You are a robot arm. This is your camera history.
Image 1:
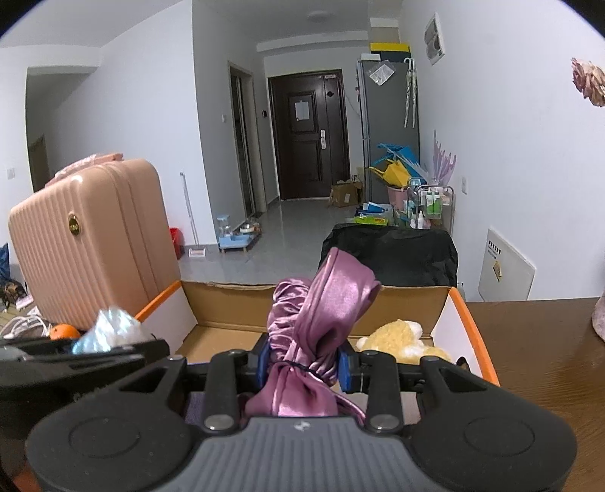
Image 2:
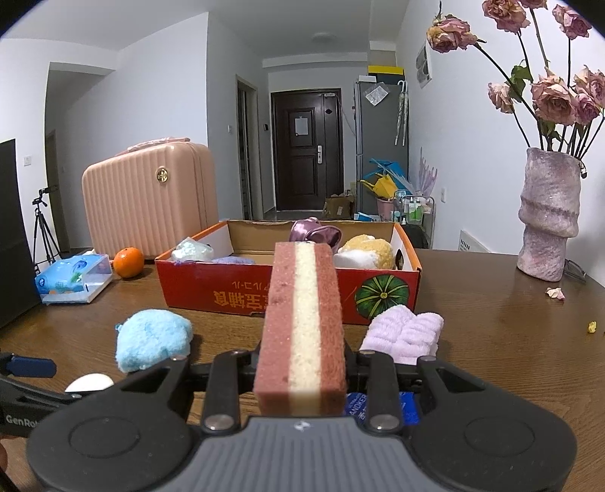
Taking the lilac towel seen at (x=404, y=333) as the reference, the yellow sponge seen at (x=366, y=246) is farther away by 0.18 m.
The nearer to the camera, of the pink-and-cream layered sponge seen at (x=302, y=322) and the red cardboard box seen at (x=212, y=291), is the pink-and-cream layered sponge.
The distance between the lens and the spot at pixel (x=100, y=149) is 2.58 m.
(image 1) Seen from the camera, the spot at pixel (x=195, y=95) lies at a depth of 2.04 m.
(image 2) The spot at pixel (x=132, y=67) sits 2.14 m from the camera.
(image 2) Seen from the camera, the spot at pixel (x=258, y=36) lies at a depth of 2.71 m.
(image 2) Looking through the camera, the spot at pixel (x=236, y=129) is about 3.12 m away.
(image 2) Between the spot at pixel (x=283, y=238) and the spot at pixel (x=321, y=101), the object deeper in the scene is the spot at pixel (x=321, y=101).
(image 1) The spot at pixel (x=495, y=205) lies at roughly 1.01 m from the camera.
